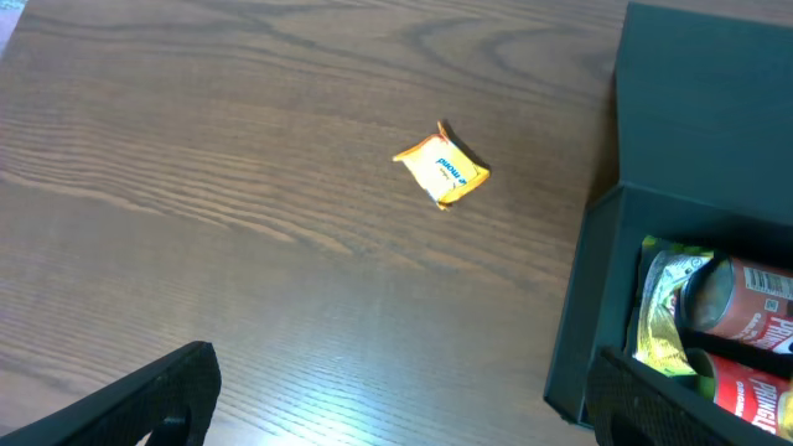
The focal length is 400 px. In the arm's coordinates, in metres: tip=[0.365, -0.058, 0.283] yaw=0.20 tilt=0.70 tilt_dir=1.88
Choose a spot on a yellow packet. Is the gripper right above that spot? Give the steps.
Yellow packet: at (447, 174)
Where the gripper would land: (425, 334)
Error right in the picture ~ 0.023 m
Error up in the picture ~ 0.146 m
Picture right, in the arm's axes = (cos(yaw), sin(yaw)) = (cos(0.20), sin(0.20)) = (0.980, 0.199)
Picture up, in the arm's axes = (-sin(yaw), cos(yaw)) = (-0.199, 0.980)
Move = error right * picture right + error up * picture up = 0.023 * (0.980, 0.199) + 0.146 * (-0.199, 0.980) = (-0.007, 0.148) m
New position = tip + move = (0.365, -0.058) + (-0.007, 0.148) = (0.358, 0.090) m
Length of the move = sqrt((-0.007)**2 + 0.148**2) = 0.148 m
Lined up (within 0.02 m)? 0.148 >= 0.02, so no
